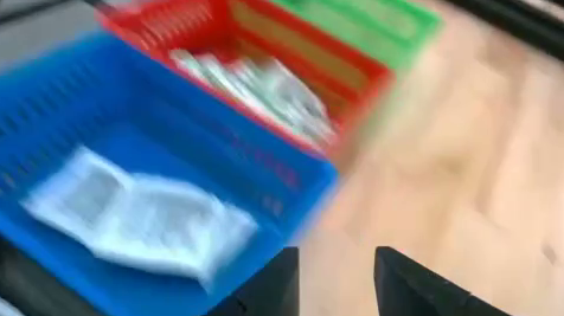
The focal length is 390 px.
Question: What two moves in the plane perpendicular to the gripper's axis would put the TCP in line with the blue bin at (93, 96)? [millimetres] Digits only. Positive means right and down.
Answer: (-131, -37)

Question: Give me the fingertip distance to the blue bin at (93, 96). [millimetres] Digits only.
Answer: 186

